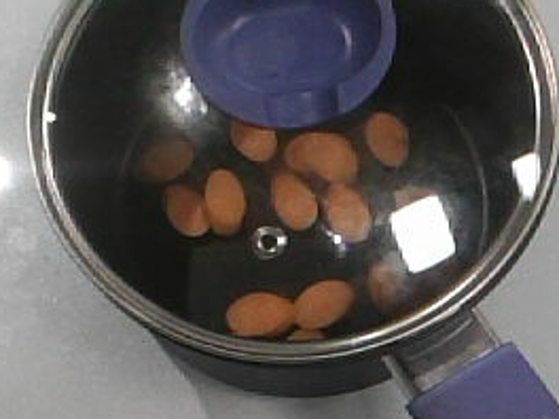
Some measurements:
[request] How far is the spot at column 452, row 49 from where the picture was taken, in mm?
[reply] I'd estimate 357 mm.
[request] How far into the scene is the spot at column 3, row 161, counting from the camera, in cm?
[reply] Around 43.9 cm.
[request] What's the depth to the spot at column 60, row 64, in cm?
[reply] Estimated at 35.5 cm.
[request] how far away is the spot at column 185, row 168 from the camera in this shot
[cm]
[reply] 35.3 cm or so.
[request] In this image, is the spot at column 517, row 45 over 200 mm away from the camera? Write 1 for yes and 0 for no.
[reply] 1
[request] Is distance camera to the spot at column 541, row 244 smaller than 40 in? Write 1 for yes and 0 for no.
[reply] 1
